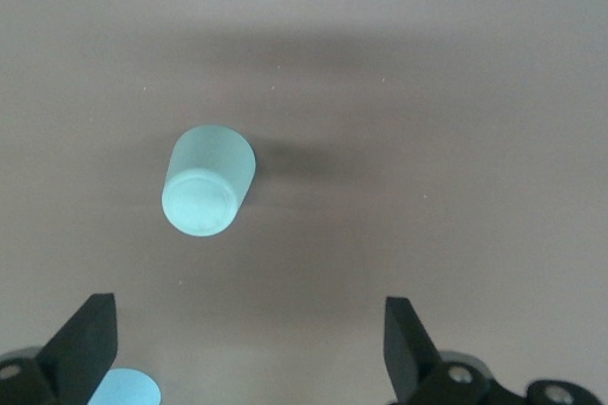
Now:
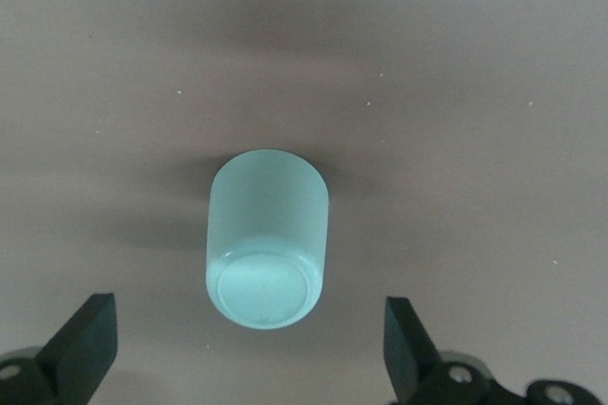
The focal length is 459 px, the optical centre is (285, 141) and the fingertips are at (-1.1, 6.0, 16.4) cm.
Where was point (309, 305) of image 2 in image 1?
[229, 217]
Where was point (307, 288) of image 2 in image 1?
[227, 206]
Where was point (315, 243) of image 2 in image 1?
[235, 179]
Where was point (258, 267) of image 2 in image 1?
[194, 190]
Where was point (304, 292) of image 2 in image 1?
[225, 207]
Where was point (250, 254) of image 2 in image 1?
[188, 181]
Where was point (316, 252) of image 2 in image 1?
[235, 183]
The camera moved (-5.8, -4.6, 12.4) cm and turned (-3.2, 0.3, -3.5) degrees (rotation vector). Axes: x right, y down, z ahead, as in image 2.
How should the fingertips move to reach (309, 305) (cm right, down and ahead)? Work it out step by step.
Match in image 1: (229, 217)
Lens distortion: small
With the camera's turn undone = (229, 217) rotated by (3.2, -0.3, 3.5) degrees = (223, 187)
Disparity in y = 187 - 305 = -118 px
Pixels from centre = 187 - 141 = 46 px
Depth = (focal length × move down - pixels from centre × move ahead) / disparity = (459 × (-4.6) - 46 × 12.4) / (-118) = (-2111.4 - 570.4) / (-118) = -2681.8 / (-118) = 22.7 cm
Right of the camera = (x - centre x) × depth / focal length = (309 - 285) × 22.7 / 459 = 1.2 cm
Down from the camera = (y - centre y) × depth / focal length = (305 - 141) × 22.7 / 459 = 8.1 cm
Offset = (right, down, depth) - fingertips = (1.2, 8.1, 22.7) - (-1.1, 6.0, 16.4) = (2.3, 2.1, 6.3) cm
Between the fingers? no
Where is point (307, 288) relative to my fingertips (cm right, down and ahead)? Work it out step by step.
Match in image 1: (227, 206)
Lens distortion: small
With the camera's turn undone = (227, 206) rotated by (3.2, -0.3, 3.5) degrees = (222, 176)
Disparity in y = 176 - 288 = -112 px
Pixels from centre = 176 - 141 = 35 px
Depth = (focal length × move down - pixels from centre × move ahead) / disparity = (459 × (-4.6) - 35 × 12.4) / (-112) = (-2111.4 - 434) / (-112) = -2545.4 / (-112) = 22.7 cm
Right of the camera = (x - centre x) × depth / focal length = (307 - 285) × 22.7 / 459 = 1.1 cm
Down from the camera = (y - centre y) × depth / focal length = (288 - 141) × 22.7 / 459 = 7.3 cm
Offset = (right, down, depth) - fingertips = (1.1, 7.3, 22.7) - (-1.1, 6.0, 16.4) = (2.2, 1.3, 6.3) cm
Between the fingers? no
